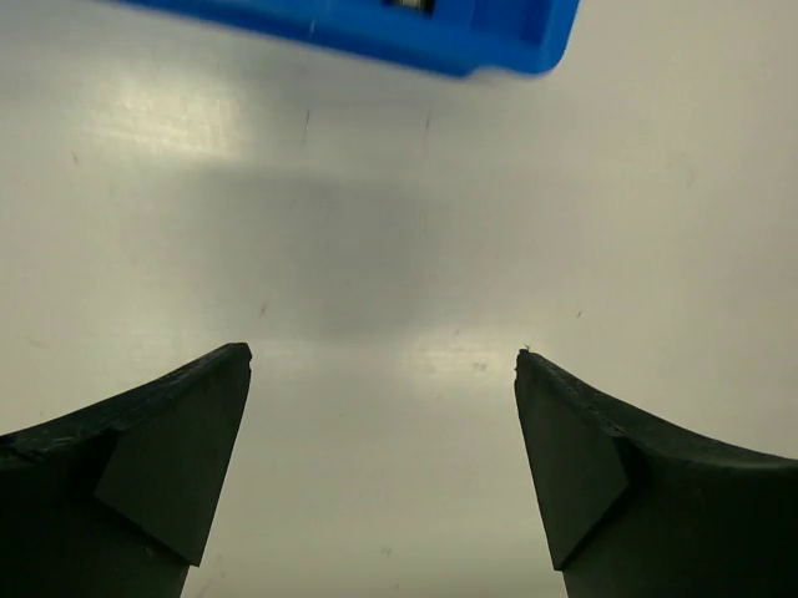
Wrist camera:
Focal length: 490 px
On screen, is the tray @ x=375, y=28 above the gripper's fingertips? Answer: yes
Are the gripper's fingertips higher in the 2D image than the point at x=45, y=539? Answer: yes
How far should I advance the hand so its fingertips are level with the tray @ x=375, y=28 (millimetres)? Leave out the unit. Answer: 101
